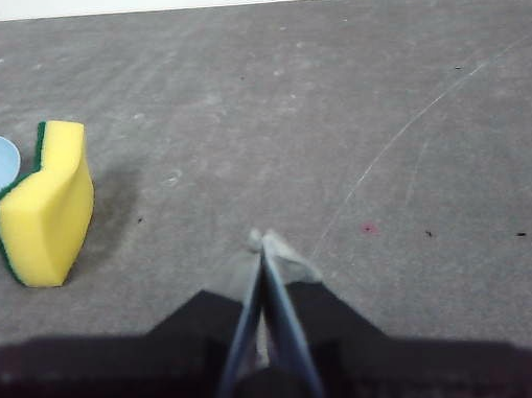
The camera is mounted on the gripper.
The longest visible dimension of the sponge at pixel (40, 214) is 10.8 cm.
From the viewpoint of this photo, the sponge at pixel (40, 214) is 26.0 cm away.
